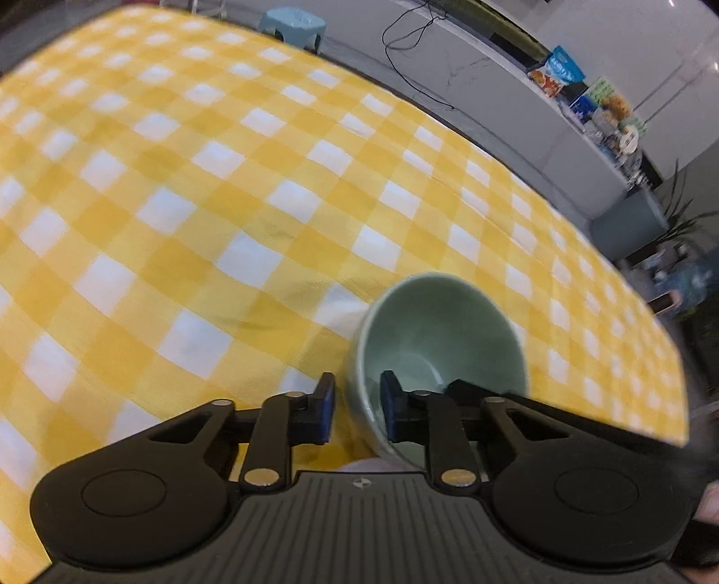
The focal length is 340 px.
how far away is the spot at (x=585, y=407) from the camera in this shot
Answer in cm. A rough figure will do. Reply in plain English.
It's about 25 cm away.

Depth estimate for the spot at (x=519, y=36), please. Answer in cm. A rough figure will do. Reply in plain English.
The camera is 105 cm from the spot at (x=519, y=36).

Let me know the depth of the spot at (x=190, y=134). Answer in cm. A rough figure will do. Reply in plain English.
Maybe 19 cm.

What's the depth of the spot at (x=395, y=151) in this frame, in cm? A rough figure will do. Reply in plain English.
Depth: 27 cm.

